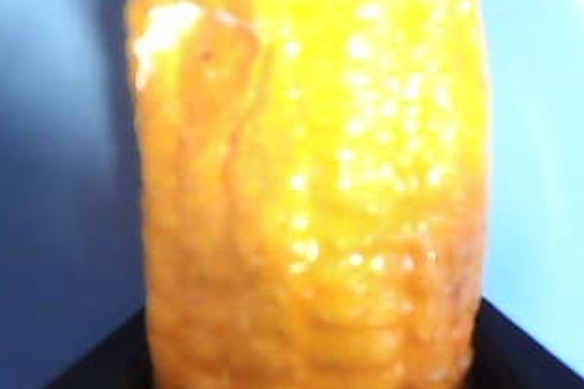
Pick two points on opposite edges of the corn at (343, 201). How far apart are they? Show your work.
True span ≈ 4.1 cm
Endpoints: (143, 209), (485, 197)
Apparent span = √((485 - 143)² + (209 - 197)²) = 342 px
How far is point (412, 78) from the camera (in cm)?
9.3
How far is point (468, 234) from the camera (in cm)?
10.0
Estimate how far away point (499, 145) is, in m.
0.174
